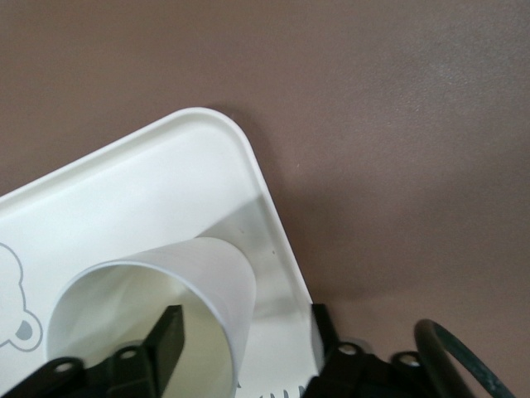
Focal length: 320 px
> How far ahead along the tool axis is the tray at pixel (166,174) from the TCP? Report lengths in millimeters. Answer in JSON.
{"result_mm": 40}
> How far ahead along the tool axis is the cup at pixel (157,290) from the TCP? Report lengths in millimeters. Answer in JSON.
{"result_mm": 22}
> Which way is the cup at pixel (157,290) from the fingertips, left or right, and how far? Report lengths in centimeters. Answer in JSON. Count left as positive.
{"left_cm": 5.2}
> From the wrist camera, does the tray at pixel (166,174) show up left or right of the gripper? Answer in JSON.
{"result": "left"}
